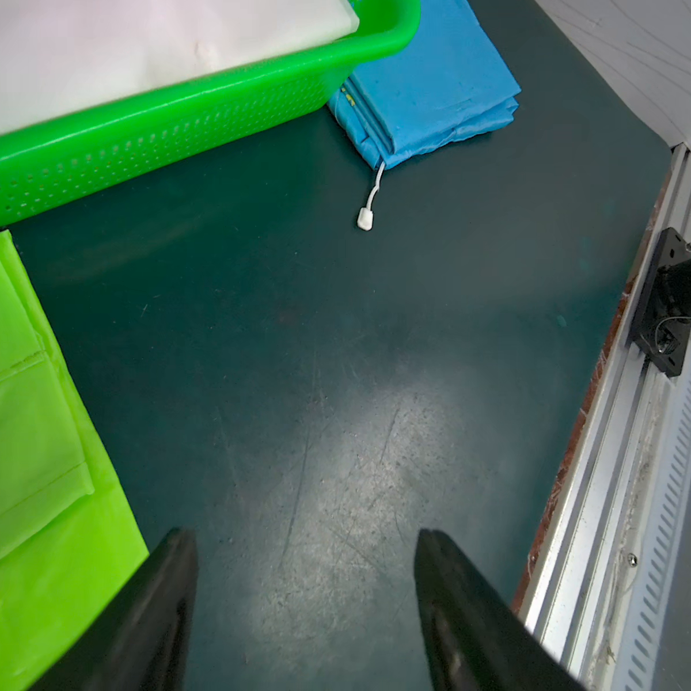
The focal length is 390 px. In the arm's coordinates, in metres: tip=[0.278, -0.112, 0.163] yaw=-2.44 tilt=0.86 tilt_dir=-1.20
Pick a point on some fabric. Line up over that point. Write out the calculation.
Fabric: pixel (435, 94)
Where the gripper would land: (219, 511)
Offset right in the picture ≈ 0.173 m
Offset up in the picture ≈ 0.341 m
Picture right, in the arm's axes = (cos(yaw), sin(yaw)) = (cos(-2.44), sin(-2.44)) = (-0.764, -0.645)
Picture up, in the arm's axes = (-sin(yaw), cos(yaw)) = (0.645, -0.764)
Move = offset right × picture right + offset up × picture up = 0.173 × (-0.764, -0.645) + 0.341 × (0.645, -0.764) = (0.088, -0.372) m
New position = tip + move = (0.278, -0.112) + (0.088, -0.372) = (0.366, -0.484) m
Distance to move = √(0.088² + (-0.372)²) = 0.382 m
Already lined up (within 0.02 m)? 0.382 ≥ 0.02, so no
